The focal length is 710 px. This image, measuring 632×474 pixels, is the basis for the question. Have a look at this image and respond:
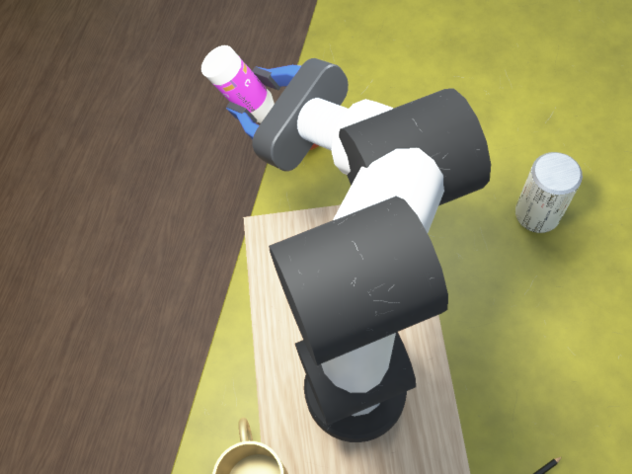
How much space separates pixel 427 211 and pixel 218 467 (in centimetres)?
43.9

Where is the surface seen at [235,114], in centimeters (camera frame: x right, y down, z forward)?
(-9.2, -14.1, 81.7)

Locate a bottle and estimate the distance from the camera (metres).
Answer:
[237, 82], 0.799 metres

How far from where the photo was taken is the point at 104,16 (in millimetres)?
2119

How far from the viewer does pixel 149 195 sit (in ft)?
6.043

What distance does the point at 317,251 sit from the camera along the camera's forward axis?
0.531 meters

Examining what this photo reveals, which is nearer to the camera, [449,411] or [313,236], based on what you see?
[313,236]

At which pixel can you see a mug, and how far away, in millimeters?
[249,456], 924 millimeters

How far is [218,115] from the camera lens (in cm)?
193.9

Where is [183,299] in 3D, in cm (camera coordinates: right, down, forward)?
(-31.9, 15.1, 171.0)

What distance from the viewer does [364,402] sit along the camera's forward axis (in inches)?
31.64

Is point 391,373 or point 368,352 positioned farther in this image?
point 391,373

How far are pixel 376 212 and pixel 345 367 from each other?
0.664 ft

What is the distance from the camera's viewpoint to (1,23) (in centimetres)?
213.1

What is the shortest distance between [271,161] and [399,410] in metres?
0.370

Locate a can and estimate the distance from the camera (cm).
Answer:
(548,192), 93.7 cm

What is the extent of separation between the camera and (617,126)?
111.2 cm

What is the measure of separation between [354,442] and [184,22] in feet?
5.028

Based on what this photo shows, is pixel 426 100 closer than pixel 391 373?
Yes

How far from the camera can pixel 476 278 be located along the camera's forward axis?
1.017m
